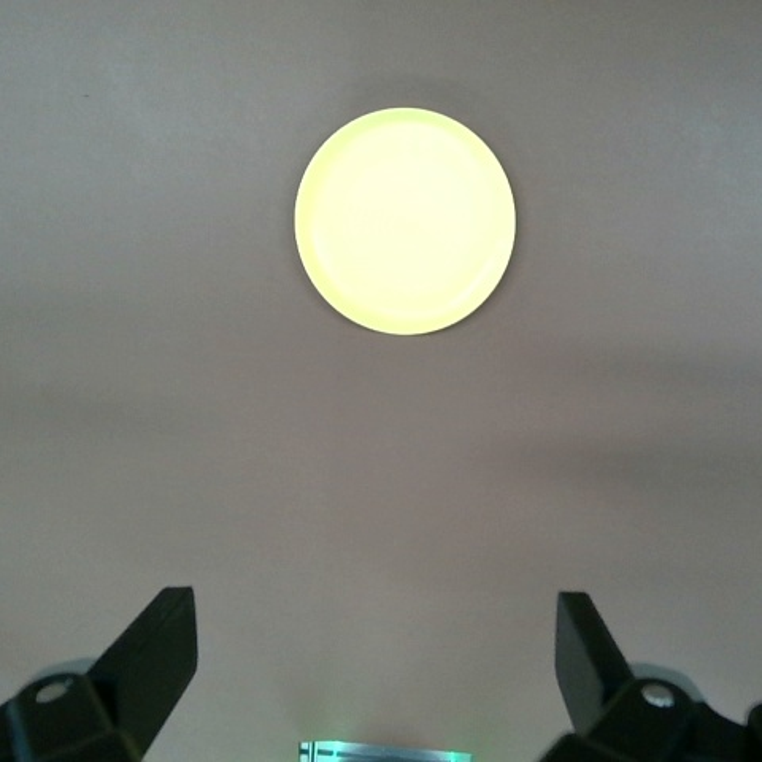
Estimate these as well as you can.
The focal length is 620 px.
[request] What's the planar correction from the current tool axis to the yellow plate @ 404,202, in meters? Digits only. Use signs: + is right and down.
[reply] [-0.002, -0.170]
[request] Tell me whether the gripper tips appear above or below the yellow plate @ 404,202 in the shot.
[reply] below
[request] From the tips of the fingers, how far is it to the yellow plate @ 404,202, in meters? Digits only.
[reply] 0.415
